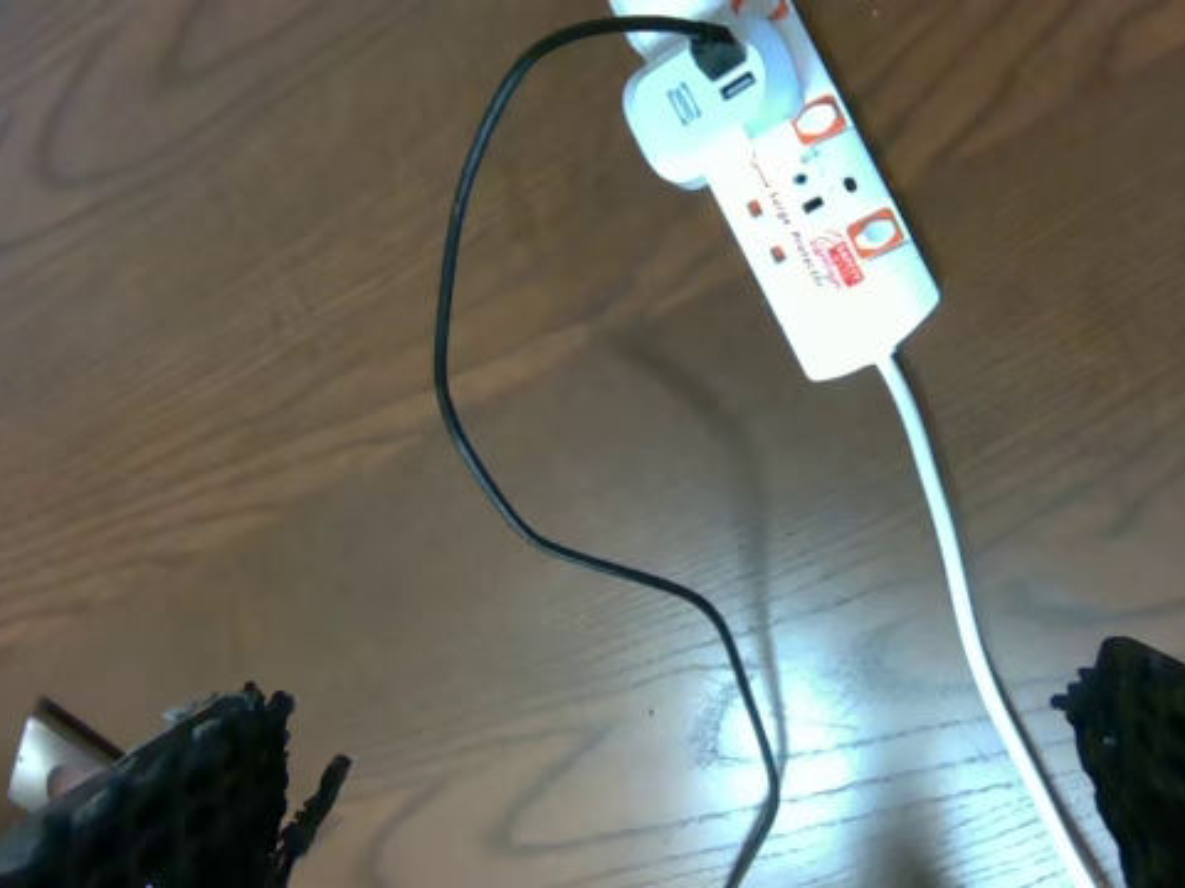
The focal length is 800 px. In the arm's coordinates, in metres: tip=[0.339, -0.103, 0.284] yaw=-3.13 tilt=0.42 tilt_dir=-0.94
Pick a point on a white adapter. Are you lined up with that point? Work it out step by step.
White adapter: at (761, 139)
Going straight down, the gripper lands at: (811, 459)
Offset right in the picture ≈ -0.022 m
Offset up in the picture ≈ 0.141 m
Picture right, in the arm's axes = (cos(yaw), sin(yaw)) = (cos(-3.13), sin(-3.13)) = (-1.000, -0.012)
Picture up, in the arm's axes = (-sin(yaw), cos(yaw)) = (0.012, -1.000)
Move = offset right × picture right + offset up × picture up = -0.022 × (-1.000, -0.012) + 0.141 × (0.012, -1.000) = (0.024, -0.141) m
Target = tip + move = (0.339, -0.103) + (0.024, -0.141) = (0.363, -0.244) m
Distance to move = √(0.024² + (-0.141)²) = 0.143 m
Lined up (within 0.02 m)? 0.143 ≥ 0.02, so no
